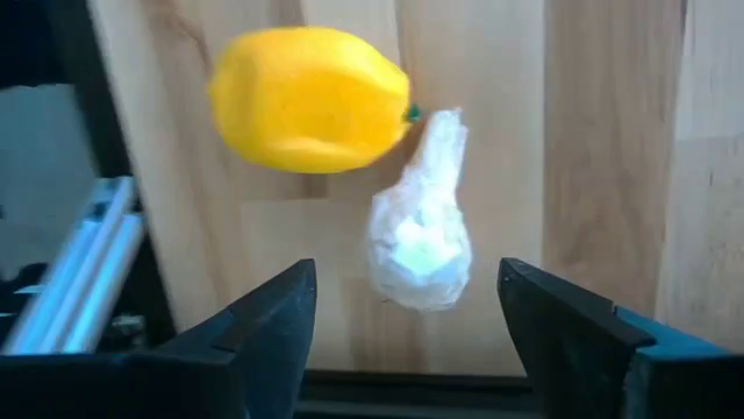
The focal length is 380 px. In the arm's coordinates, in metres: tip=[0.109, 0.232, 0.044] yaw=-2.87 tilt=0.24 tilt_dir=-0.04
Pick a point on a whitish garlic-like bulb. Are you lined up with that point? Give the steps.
Whitish garlic-like bulb: pixel (421, 221)
Spot straight below the gripper: (420, 260)
Offset right in the picture ≈ -0.001 m
Offset up in the picture ≈ 0.011 m
Picture right, in the arm's axes = (cos(yaw), sin(yaw)) = (cos(-2.87), sin(-2.87)) = (-0.963, -0.268)
Picture up, in the arm's axes = (-sin(yaw), cos(yaw)) = (0.268, -0.963)
Move = offset right × picture right + offset up × picture up = -0.001 × (-0.963, -0.268) + 0.011 × (0.268, -0.963) = (0.004, -0.010) m
Target = tip + move = (0.109, 0.232) + (0.004, -0.010) = (0.113, 0.222) m
Distance to move = √(0.004² + (-0.010)²) = 0.011 m
Lined up (within 0.02 m)? 0.011 < 0.02, so yes
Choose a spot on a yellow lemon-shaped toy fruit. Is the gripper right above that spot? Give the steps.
Yellow lemon-shaped toy fruit: pixel (309, 99)
Spot straight below the gripper: (420, 260)
Offset right in the picture ≈ -0.032 m
Offset up in the picture ≈ 0.048 m
Picture right, in the arm's axes = (cos(yaw), sin(yaw)) = (cos(-2.87), sin(-2.87)) = (-0.963, -0.268)
Picture up, in the arm's axes = (-sin(yaw), cos(yaw)) = (0.268, -0.963)
Move = offset right × picture right + offset up × picture up = -0.032 × (-0.963, -0.268) + 0.048 × (0.268, -0.963) = (0.044, -0.038) m
Target = tip + move = (0.109, 0.232) + (0.044, -0.038) = (0.153, 0.194) m
Distance to move = √(0.044² + (-0.038)²) = 0.058 m
Lined up (within 0.02 m)? 0.058 ≥ 0.02, so no
